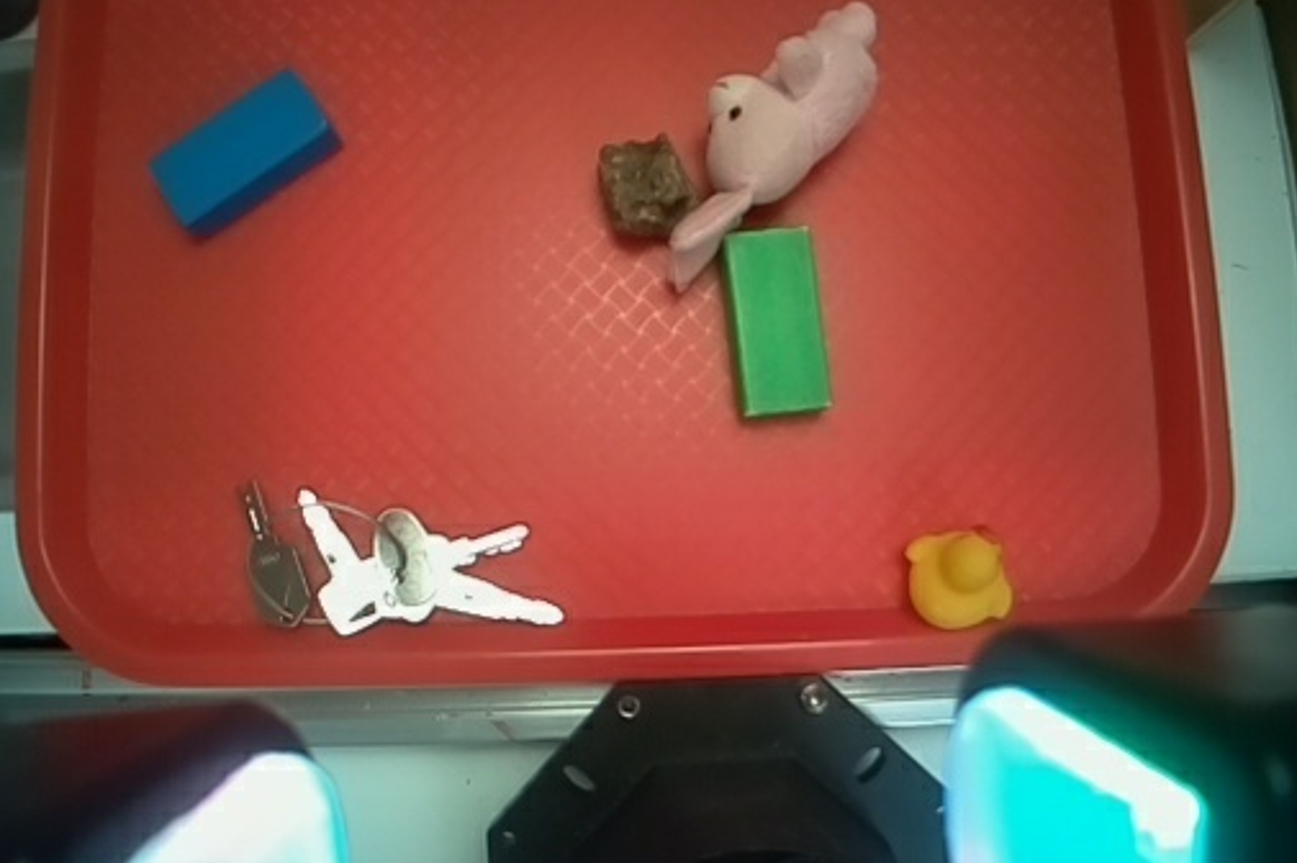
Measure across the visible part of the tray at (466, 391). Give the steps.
Actual size ≈ 40.7 cm
Edges: (25, 262), (1207, 246)
Size in the image = √((1207 − 25)² + (262 − 246)²) = 1182 px
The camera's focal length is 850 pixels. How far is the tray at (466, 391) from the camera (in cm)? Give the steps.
Distance from the camera = focal length × actual size ÷ size in the image = 850 × 40.7 ÷ 1182 = 29.3 cm
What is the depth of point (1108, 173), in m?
0.299
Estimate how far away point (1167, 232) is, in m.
0.288
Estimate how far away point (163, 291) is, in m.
0.290
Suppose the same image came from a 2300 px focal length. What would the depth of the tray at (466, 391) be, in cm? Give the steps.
Distance from the camera = focal length × actual size ÷ size in the image = 2300 × 40.7 ÷ 1182 = 79.2 cm
